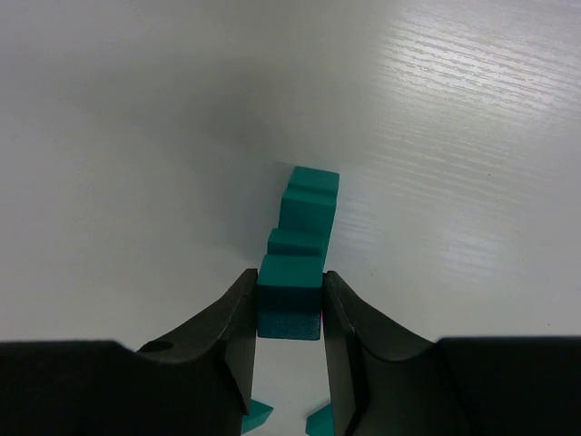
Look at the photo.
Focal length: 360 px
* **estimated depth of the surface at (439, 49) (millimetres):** 158
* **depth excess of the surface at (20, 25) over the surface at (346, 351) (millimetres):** 98
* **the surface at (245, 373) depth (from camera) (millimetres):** 106
